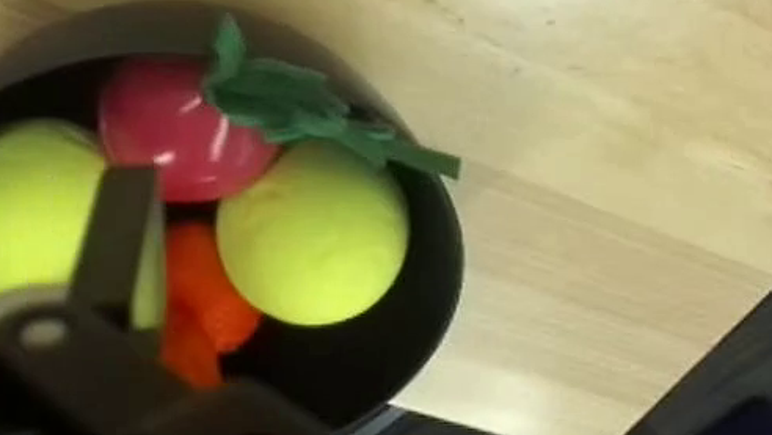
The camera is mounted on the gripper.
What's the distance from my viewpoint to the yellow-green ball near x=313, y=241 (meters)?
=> Estimated at 0.363 m.
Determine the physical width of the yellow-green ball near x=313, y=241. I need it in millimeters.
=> About 63 mm.
